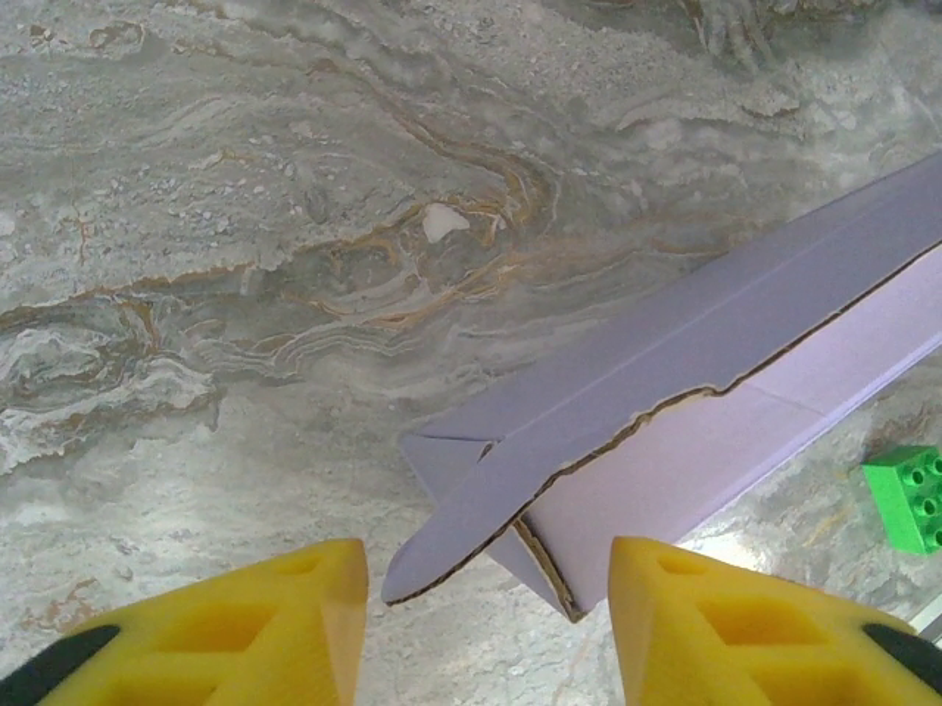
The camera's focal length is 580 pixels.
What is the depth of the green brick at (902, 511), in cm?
30.1
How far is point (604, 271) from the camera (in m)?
0.288
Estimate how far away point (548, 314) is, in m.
0.278
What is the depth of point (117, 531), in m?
0.223
